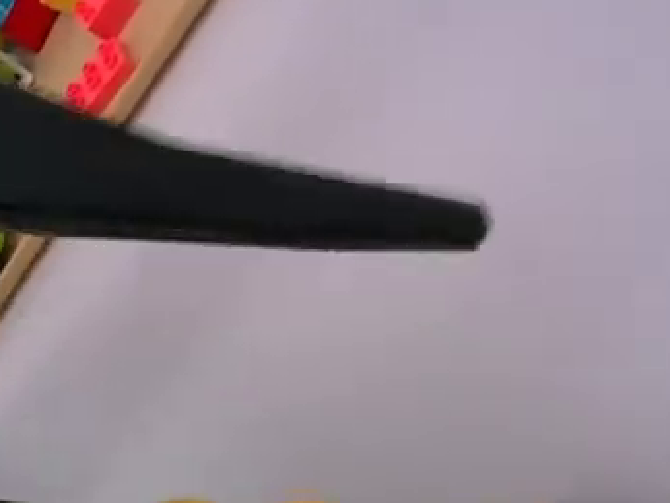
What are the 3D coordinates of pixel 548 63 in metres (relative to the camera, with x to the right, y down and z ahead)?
(0.069, -0.061, 0.265)

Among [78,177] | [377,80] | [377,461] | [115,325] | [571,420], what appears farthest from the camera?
[115,325]

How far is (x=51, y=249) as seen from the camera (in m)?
0.427

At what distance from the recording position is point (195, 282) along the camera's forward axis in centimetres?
33.4

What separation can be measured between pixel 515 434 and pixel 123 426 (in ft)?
0.596

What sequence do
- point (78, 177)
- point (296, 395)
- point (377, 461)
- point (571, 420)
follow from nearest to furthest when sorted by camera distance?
1. point (78, 177)
2. point (571, 420)
3. point (377, 461)
4. point (296, 395)

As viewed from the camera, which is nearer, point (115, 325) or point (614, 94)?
point (614, 94)

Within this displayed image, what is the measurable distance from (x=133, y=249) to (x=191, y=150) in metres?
0.313

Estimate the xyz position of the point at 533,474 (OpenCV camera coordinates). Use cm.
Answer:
(5.4, 6.1, 21.2)

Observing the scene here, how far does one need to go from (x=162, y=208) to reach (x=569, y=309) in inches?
6.87

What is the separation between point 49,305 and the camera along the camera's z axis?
1.332 feet

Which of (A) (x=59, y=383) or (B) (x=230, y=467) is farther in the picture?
(A) (x=59, y=383)

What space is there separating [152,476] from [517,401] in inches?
6.19

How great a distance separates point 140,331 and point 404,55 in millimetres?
166

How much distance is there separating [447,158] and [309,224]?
204 millimetres

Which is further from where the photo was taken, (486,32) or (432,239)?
(486,32)

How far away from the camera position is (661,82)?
238mm

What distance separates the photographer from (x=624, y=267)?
221 mm

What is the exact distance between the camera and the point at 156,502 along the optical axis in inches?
11.64

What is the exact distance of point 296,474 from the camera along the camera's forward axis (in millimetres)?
260

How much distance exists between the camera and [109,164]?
0.072 metres

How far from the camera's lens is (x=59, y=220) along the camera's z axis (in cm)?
7.2

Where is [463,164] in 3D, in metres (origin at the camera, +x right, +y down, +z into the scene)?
(0.042, -0.029, 0.269)
